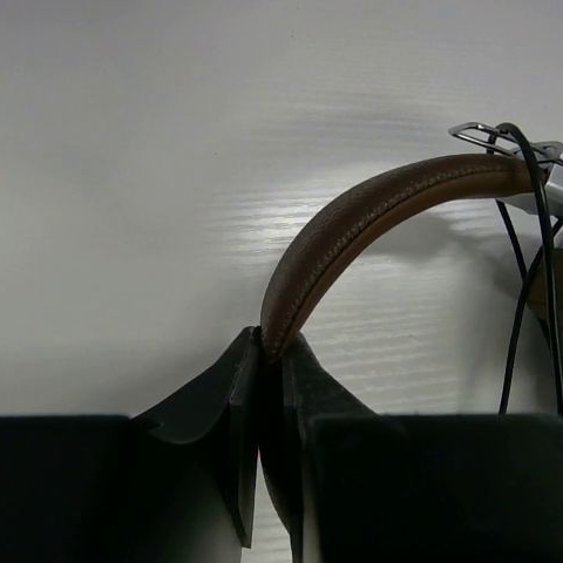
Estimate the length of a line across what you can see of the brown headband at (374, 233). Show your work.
Actual span ≈ 8.0 cm
Opposite edges: (262, 309), (492, 155)
Span in pixels = √((492 - 262)² + (309 - 155)²) = 277 px
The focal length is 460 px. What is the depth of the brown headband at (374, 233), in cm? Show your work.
Depth = focal length × actual span / span in pixels = 460 × 8.0 / 277 = 13.3 cm
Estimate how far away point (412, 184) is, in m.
0.126
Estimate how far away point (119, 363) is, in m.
0.179
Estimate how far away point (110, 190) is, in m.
0.181
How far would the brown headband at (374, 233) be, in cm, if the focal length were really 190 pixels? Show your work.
Depth = focal length × actual span / span in pixels = 190 × 8.0 / 277 = 5.5 cm
